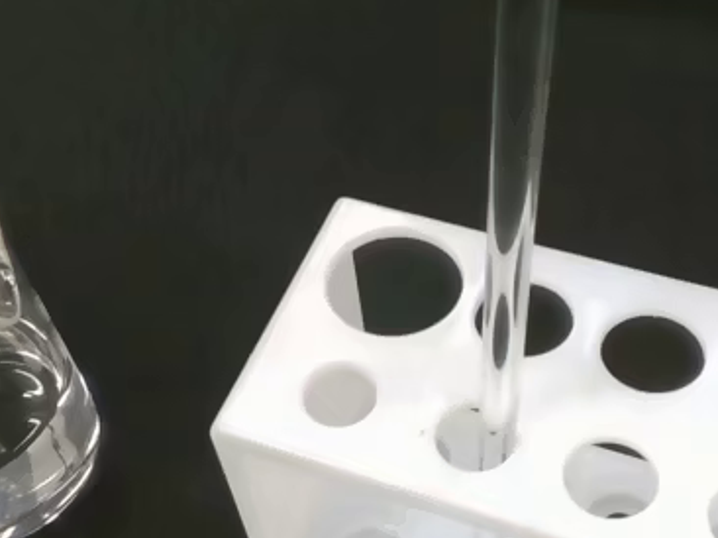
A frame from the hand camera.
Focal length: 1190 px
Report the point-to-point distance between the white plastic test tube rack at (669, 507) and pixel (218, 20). 308 millimetres
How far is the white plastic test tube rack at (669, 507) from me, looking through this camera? 236 millimetres
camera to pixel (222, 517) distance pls 340 millimetres
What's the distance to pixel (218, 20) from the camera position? 481 millimetres
